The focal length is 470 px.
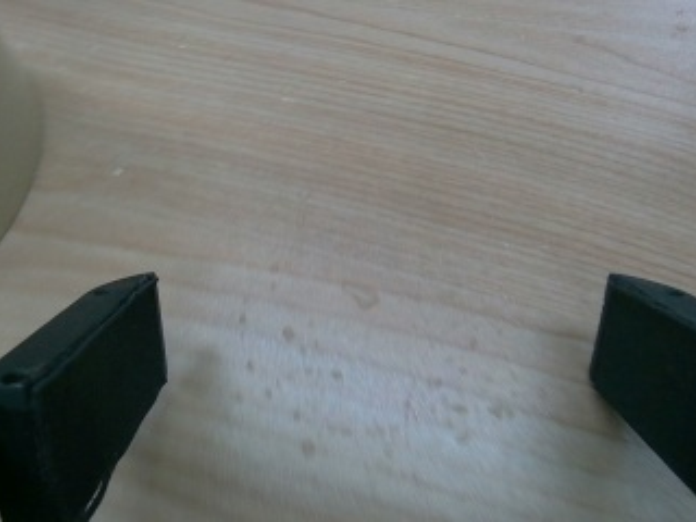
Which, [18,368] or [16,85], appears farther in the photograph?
[16,85]

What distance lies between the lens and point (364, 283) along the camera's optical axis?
0.113 meters

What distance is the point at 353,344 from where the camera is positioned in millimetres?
106

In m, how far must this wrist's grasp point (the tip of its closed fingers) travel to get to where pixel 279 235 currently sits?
0.027

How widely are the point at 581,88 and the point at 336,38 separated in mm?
77

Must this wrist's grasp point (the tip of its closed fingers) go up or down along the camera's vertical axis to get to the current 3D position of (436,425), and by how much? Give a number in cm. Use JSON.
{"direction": "down", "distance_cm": 2.8}

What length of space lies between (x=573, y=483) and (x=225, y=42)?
0.156 m

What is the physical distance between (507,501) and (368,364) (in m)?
0.038

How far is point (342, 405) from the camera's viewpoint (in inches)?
3.94

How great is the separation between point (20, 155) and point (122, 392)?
90 millimetres

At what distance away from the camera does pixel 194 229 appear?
121mm

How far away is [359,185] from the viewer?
0.126 m

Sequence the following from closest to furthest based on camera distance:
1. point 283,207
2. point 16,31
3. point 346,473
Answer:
point 346,473, point 283,207, point 16,31

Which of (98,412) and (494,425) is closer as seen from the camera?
(98,412)

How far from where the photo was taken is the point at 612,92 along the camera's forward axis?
0.139 m

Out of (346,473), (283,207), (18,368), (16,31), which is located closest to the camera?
(18,368)

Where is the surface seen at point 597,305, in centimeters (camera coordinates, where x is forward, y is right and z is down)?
(11.0, 5.7, 1.0)

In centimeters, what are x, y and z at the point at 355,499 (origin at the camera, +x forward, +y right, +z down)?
(9.2, 0.1, 4.6)

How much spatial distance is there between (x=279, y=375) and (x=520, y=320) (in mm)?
56

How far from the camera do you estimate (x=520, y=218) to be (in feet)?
0.395

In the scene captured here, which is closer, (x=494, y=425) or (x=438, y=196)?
(x=494, y=425)

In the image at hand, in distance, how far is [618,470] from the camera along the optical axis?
94 mm

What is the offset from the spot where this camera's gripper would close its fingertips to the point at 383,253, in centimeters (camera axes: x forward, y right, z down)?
(0.4, 0.3, -0.8)

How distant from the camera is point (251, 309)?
4.36 inches

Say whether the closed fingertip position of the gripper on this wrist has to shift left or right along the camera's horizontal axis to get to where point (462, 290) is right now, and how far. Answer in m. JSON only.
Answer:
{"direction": "right", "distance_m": 0.021}

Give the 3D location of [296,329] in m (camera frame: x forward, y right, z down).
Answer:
(0.108, -0.012, 0.016)
